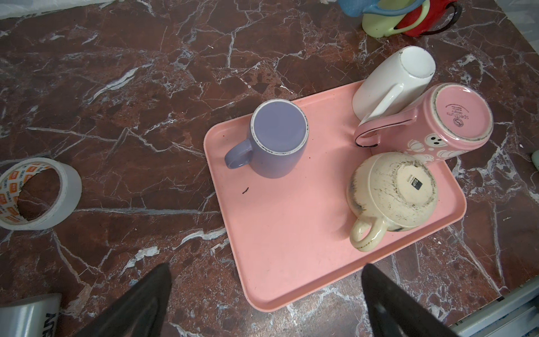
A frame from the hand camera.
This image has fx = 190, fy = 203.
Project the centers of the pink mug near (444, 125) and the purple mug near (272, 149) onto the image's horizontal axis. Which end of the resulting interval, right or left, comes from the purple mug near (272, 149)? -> left
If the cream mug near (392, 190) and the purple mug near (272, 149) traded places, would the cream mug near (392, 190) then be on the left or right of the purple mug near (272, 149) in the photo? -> left
